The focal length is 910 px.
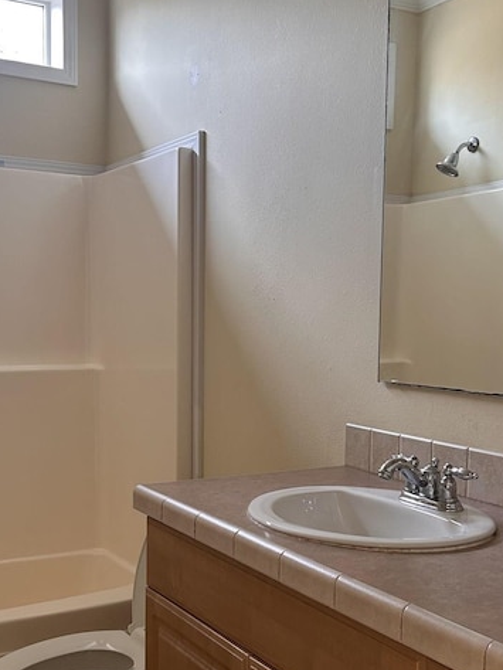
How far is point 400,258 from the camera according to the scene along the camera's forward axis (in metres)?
2.11

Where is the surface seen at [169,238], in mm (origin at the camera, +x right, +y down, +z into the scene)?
(-271, -316, 3051)

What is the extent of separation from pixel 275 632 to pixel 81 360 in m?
2.40

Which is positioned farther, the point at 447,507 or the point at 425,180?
the point at 425,180

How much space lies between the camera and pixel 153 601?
1.91 m

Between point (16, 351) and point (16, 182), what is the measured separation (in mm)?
654

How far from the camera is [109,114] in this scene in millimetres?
3772

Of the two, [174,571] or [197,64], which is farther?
[197,64]

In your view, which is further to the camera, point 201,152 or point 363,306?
point 201,152

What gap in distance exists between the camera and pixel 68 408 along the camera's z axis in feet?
11.9

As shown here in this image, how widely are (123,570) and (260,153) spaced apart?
1670 millimetres

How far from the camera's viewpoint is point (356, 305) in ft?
7.46

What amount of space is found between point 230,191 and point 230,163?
9 centimetres

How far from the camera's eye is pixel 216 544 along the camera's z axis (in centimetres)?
162

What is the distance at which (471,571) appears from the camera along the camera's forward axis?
1.32 meters

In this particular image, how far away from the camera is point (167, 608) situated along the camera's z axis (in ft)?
6.06

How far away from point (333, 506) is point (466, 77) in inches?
37.4

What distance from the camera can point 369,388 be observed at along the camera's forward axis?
2.22 meters

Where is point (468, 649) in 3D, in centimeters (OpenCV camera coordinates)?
(26, 37, 104)

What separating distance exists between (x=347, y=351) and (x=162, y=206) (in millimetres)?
1078

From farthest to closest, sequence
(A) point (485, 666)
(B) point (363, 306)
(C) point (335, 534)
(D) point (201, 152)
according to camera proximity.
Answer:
(D) point (201, 152), (B) point (363, 306), (C) point (335, 534), (A) point (485, 666)

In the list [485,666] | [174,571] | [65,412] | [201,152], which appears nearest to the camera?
[485,666]

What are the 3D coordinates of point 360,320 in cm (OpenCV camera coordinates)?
(27, -3, 226)
